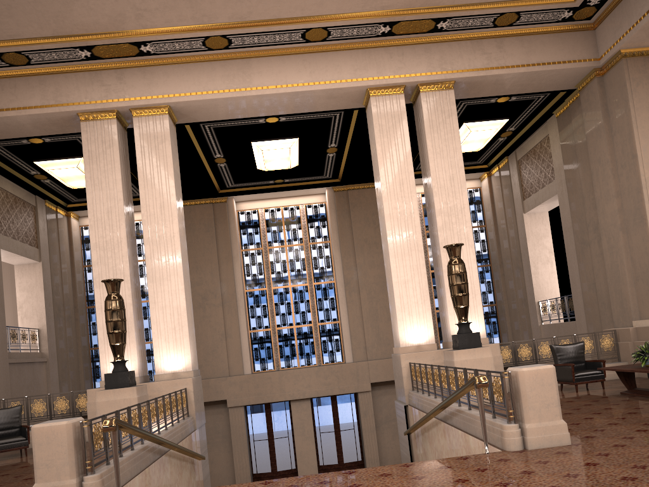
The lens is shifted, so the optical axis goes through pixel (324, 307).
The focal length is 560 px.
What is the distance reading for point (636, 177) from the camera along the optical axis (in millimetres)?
10852

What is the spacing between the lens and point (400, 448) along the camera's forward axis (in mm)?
11409

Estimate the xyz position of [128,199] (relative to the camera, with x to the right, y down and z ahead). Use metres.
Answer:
(-3.97, -2.19, 11.29)

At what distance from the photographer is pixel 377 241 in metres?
17.9

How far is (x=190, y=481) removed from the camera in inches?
368

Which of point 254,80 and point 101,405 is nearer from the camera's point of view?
point 101,405

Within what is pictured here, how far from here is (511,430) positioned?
5640 mm

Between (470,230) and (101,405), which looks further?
(470,230)

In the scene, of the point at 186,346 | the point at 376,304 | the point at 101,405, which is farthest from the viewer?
the point at 376,304

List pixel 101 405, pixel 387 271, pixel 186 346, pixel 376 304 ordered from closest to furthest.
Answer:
pixel 101 405 → pixel 186 346 → pixel 387 271 → pixel 376 304

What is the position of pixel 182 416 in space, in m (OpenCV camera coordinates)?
(-2.50, 1.92, 9.80)

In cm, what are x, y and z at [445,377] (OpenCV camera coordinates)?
(176, 102, 812)

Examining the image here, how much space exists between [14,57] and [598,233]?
12.4 metres

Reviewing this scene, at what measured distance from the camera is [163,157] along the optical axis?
1103 centimetres

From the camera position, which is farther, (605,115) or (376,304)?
(376,304)

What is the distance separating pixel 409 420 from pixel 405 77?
266 inches

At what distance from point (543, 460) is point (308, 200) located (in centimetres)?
1454

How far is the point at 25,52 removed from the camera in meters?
10.3

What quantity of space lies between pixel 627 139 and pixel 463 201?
340cm

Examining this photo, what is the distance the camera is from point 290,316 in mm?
18261

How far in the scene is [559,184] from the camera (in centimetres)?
1394

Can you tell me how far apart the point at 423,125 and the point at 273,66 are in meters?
3.24

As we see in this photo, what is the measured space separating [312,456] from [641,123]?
12.2 meters
